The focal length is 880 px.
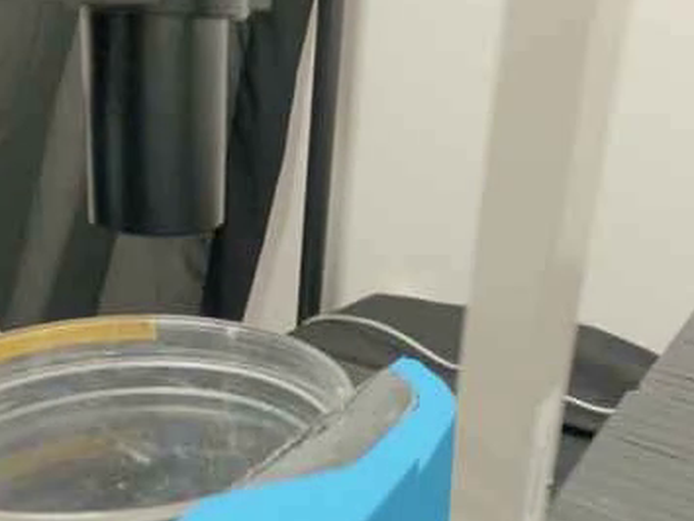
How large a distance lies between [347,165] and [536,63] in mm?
1033

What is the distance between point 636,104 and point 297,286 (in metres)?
0.572

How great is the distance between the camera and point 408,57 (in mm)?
1163

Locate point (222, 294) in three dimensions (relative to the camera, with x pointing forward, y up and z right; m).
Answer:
(1.421, -0.055, -0.199)

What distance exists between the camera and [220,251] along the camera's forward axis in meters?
1.403

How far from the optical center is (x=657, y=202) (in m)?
1.037

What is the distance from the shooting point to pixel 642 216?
1.050 metres

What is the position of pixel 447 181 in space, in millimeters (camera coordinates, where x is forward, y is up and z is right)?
(1169, 105, 134)

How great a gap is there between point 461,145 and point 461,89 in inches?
2.82

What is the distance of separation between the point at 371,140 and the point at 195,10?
94.1cm

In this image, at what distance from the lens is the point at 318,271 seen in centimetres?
129.1

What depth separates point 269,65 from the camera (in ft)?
4.199

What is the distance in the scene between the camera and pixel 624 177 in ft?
3.448

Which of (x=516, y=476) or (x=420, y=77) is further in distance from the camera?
(x=420, y=77)

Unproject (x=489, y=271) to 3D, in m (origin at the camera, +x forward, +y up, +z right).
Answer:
(0.234, -0.003, 0.038)

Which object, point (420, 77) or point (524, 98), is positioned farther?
point (420, 77)

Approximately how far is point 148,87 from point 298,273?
102.2 centimetres

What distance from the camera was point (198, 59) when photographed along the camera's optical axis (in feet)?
0.960

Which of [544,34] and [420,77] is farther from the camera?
[420,77]

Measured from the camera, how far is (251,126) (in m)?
1.316
